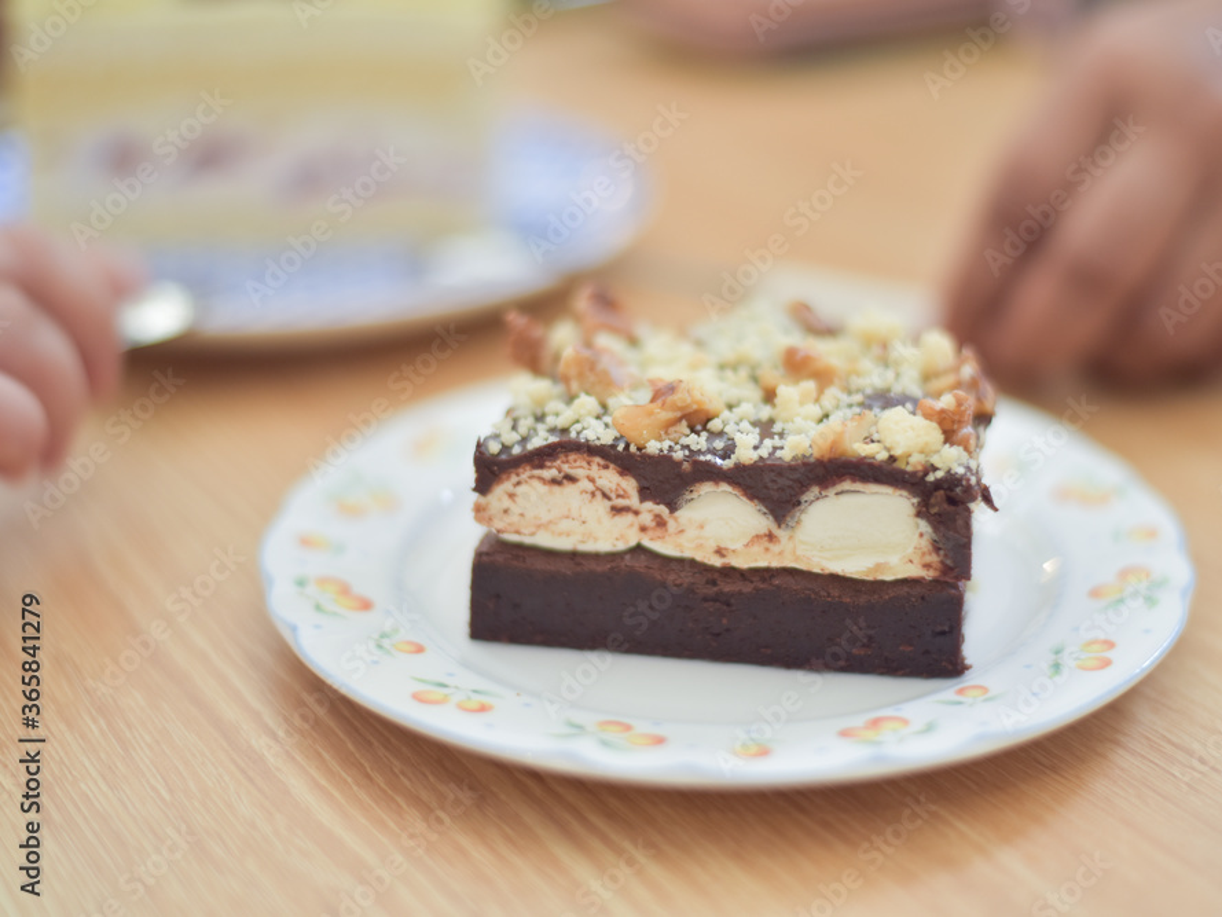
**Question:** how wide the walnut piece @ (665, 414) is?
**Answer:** about 0.4 inches

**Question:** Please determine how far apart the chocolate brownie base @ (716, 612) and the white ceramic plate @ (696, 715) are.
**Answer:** about 1.0 inches

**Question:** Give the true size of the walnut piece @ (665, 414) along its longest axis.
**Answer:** about 0.8 inches

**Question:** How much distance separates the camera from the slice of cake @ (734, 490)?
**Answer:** about 13.7 inches

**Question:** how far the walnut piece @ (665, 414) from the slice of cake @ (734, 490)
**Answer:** about 0.7 inches

